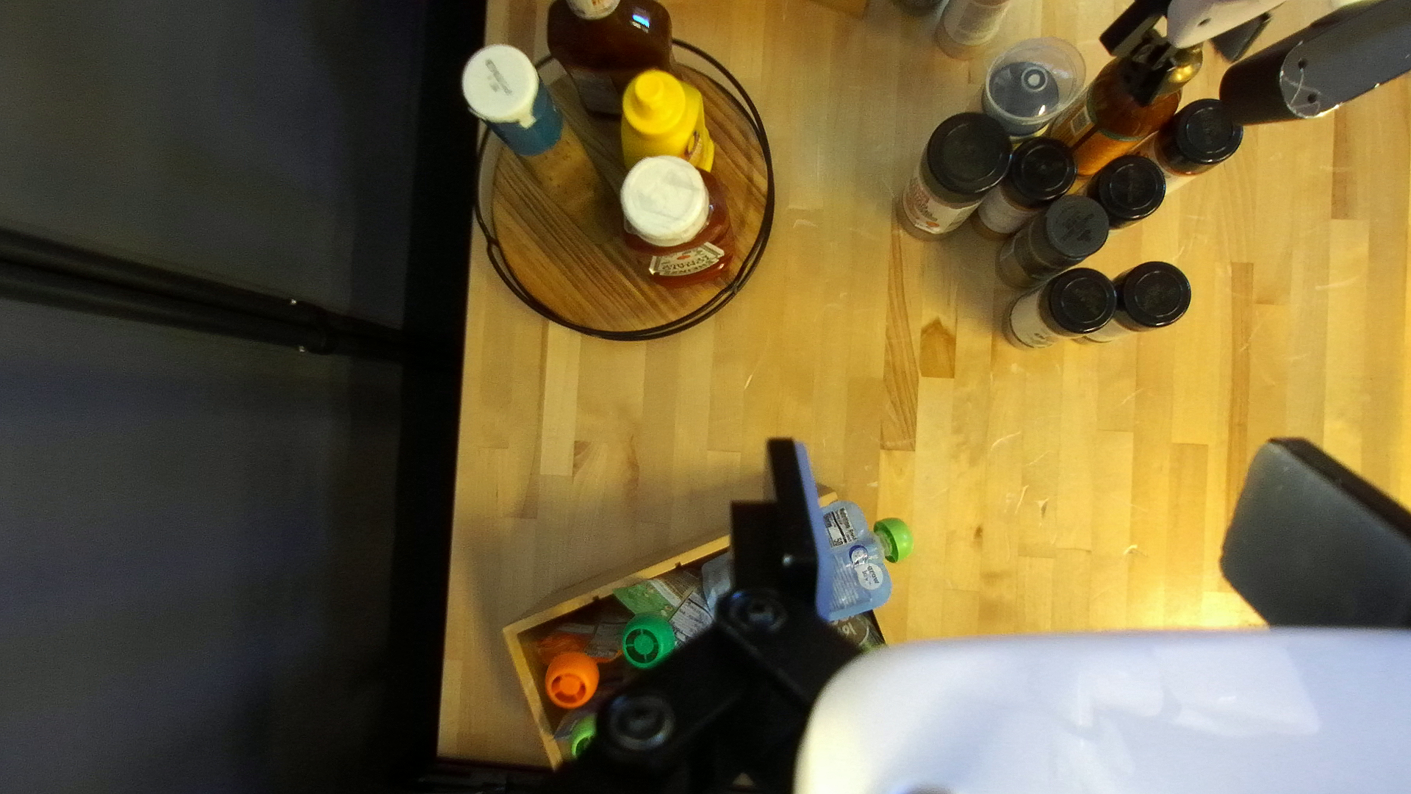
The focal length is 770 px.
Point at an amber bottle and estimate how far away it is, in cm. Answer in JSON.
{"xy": [610, 34], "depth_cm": 49.5}
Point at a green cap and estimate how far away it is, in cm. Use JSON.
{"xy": [649, 638], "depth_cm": 47.8}
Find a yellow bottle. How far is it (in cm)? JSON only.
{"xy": [663, 109], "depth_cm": 48.3}
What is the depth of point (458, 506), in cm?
66.1
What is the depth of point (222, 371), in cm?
60.6
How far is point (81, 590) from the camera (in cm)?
49.1
